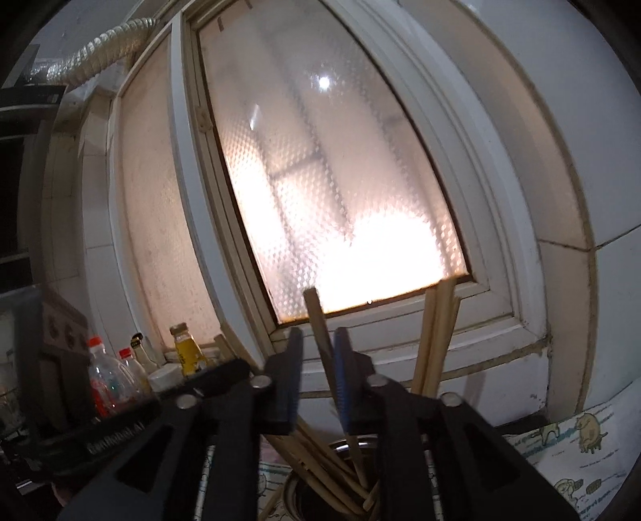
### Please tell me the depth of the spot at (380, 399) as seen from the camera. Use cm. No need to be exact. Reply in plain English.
The z-distance from the camera to the spot at (380, 399) is 7cm.

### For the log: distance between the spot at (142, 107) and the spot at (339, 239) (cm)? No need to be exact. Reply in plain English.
As the crow flies, the spot at (142, 107) to the spot at (339, 239) is 63cm.

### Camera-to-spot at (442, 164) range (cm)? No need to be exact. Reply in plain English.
From the viewpoint of this photo, the spot at (442, 164) is 24cm away.

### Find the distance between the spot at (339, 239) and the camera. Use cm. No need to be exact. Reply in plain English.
Relative to the camera, the spot at (339, 239) sits at a depth of 34cm.

